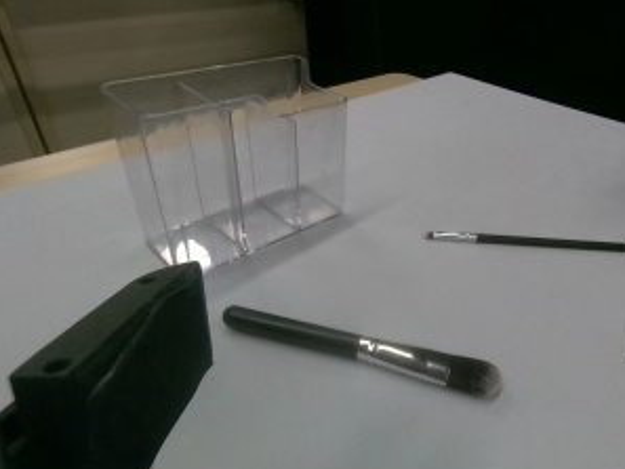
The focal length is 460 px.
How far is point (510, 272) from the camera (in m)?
0.298
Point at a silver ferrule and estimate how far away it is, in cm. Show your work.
Position in the image: (421, 362)
Opposite edges: (358, 345), (449, 371)
Apparent span = sqrt((449 - 358)^2 + (371 - 345)^2) = 95 px
Actual span ≈ 4.6 cm
Distance = focal length * actual span / apparent span = 460 * 4.6 / 95 = 22.3 cm
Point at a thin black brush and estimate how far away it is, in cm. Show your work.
Position in the image: (468, 375)
Opposite edges: (226, 310), (499, 384)
Apparent span = sqrt((499 - 226)^2 + (384 - 310)^2) = 283 px
Actual span ≈ 14.1 cm
Distance = focal length * actual span / apparent span = 460 * 14.1 / 283 = 22.9 cm
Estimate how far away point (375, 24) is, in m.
1.424
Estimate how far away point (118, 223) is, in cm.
31.1
